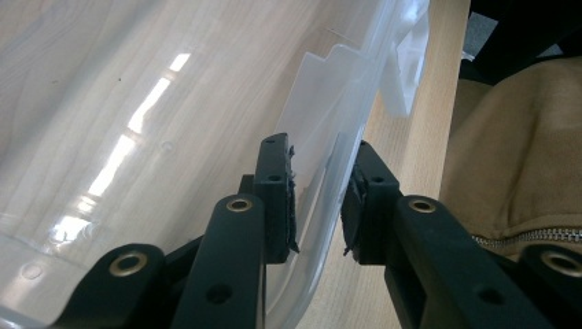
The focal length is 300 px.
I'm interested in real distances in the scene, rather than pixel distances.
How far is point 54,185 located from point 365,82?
16.1 cm

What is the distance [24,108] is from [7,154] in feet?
0.087

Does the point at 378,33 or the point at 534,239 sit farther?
the point at 534,239

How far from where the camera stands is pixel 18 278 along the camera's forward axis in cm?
13.4

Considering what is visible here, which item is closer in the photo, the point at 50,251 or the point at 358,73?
the point at 358,73

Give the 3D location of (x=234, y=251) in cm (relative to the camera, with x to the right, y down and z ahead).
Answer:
(-1.2, 1.8, 6.1)

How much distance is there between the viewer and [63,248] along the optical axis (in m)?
0.142

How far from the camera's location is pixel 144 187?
0.525 ft

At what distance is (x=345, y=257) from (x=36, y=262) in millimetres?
154

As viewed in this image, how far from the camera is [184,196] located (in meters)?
0.163

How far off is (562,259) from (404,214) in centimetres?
3.2

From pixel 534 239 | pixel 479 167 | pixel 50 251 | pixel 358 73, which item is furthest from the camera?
pixel 479 167

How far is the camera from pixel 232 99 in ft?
0.627

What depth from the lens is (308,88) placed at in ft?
0.302

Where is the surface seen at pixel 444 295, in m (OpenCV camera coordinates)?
(0.027, 0.023, 0.052)

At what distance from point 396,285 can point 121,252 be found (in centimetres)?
6.4

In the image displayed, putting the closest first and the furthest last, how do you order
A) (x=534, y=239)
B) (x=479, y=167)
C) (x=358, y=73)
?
1. (x=358, y=73)
2. (x=534, y=239)
3. (x=479, y=167)

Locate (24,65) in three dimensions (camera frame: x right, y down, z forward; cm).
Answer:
(-15.3, -5.7, 16.9)

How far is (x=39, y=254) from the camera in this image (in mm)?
139

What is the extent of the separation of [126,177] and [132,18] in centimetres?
11.1

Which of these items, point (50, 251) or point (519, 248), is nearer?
point (50, 251)

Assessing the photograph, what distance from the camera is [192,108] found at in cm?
18.3

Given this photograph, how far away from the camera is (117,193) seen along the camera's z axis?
0.156m
